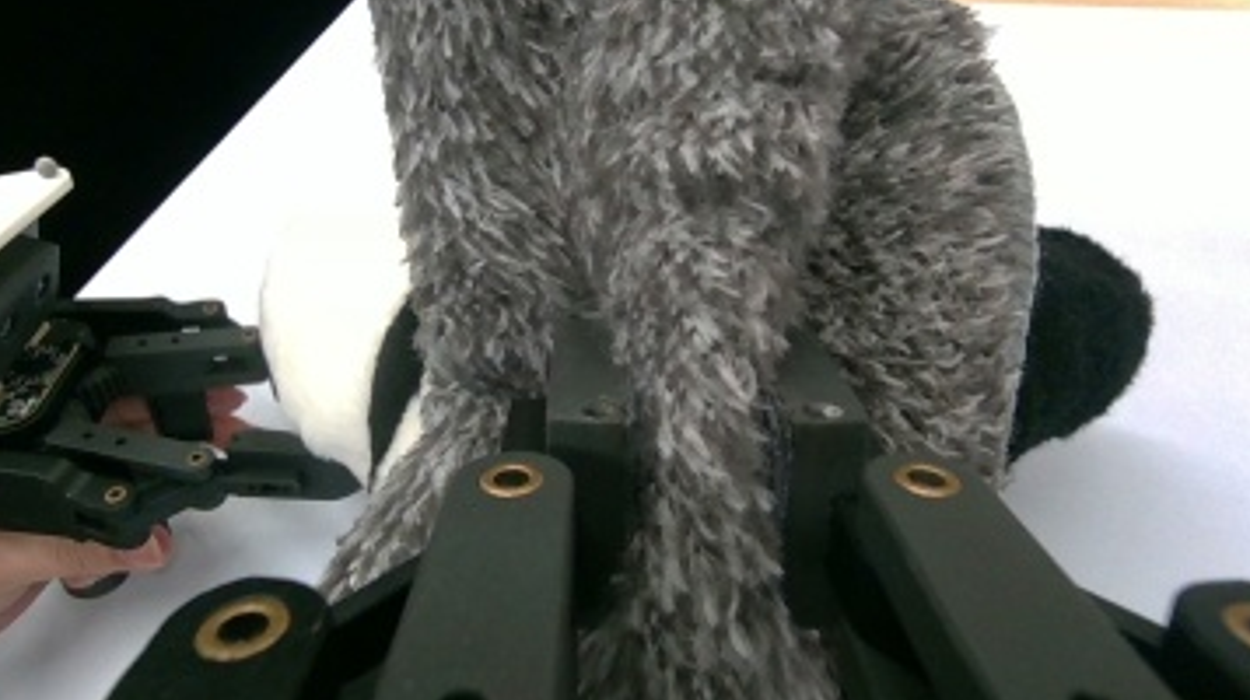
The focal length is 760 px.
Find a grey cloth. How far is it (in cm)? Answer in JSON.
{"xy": [695, 159], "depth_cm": 8.3}
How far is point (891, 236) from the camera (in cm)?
10.2
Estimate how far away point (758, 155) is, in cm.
8.3
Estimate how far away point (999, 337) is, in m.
0.099
